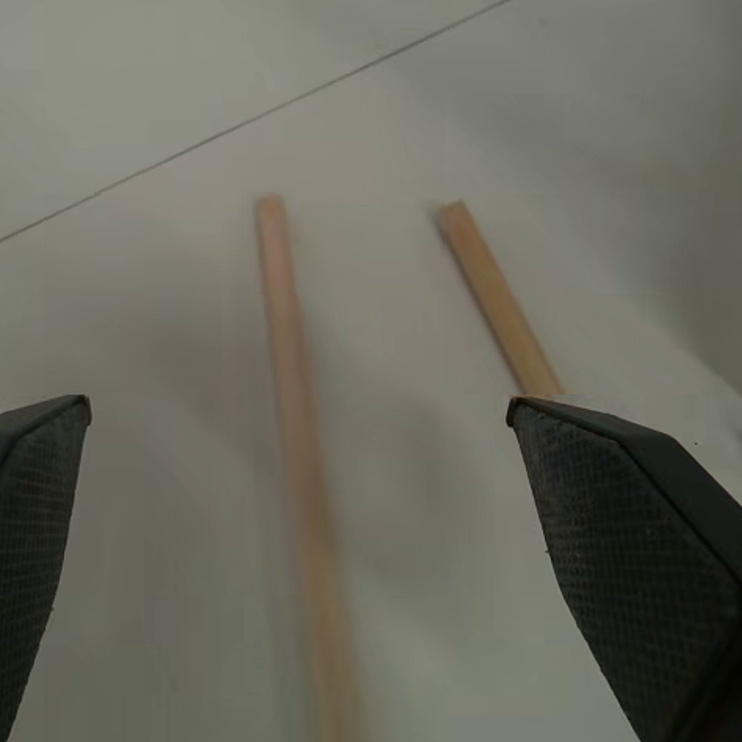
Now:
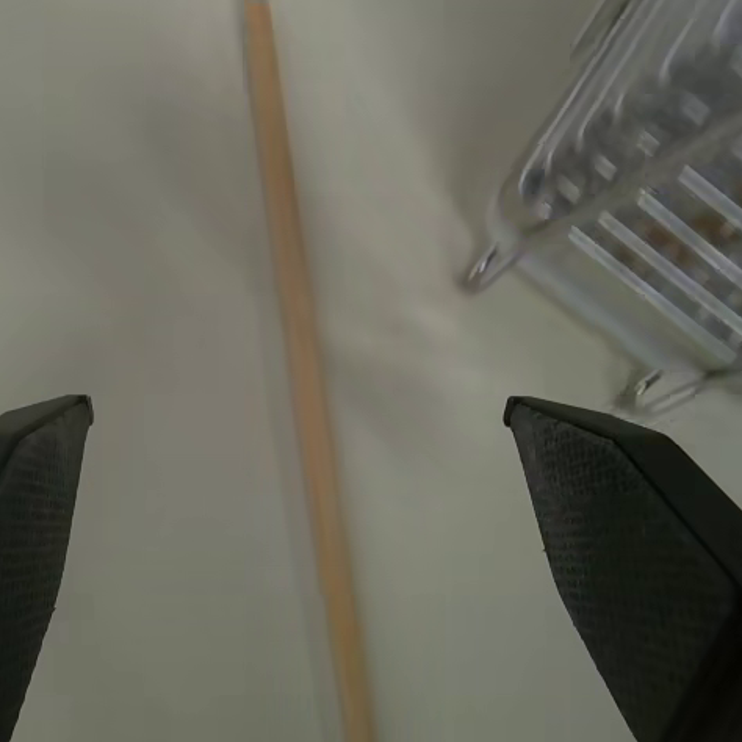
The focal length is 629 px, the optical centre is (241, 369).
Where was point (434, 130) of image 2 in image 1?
[658, 267]
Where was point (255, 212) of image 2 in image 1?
[511, 382]
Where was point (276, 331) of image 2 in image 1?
hidden
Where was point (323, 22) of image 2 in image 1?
[508, 192]
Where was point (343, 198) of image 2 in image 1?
[595, 350]
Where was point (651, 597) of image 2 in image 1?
on the gripper
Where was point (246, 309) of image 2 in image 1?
hidden
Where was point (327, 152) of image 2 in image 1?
[561, 309]
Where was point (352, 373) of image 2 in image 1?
hidden
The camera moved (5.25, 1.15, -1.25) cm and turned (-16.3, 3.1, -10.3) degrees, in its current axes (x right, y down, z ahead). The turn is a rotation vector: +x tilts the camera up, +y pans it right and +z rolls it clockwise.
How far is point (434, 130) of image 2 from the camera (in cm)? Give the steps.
In image 1: (658, 267)
Lens distortion: small
With the camera's turn undone = (658, 267) rotated by (16.3, -3.1, 10.3) degrees = (667, 157)
Shift in x = 667 - 434 = 233 px
Pixels from centre = 667 - 241 = 426 px
Depth = (focal length × move right - pixels from centre × move ahead) / shift = (629 × 5.25 - 426 × (-1.25)) / 233 = (3302.25 - (-532.5)) / 233 = 3834.75 / 233 = 16.5 cm
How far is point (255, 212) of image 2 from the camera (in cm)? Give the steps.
In image 1: (511, 382)
Lens distortion: small
With the camera's turn undone = (511, 382) rotated by (16.3, -3.1, 10.3) degrees = (487, 248)
Shift in x = 487 - 255 = 232 px
Pixels from centre = 487 - 241 = 246 px
Depth = (focal length × move right - pixels from centre × move ahead) / shift = (629 × 5.25 - 246 × (-1.25)) / 232 = (3302.25 - (-307.5)) / 232 = 3609.75 / 232 = 15.6 cm
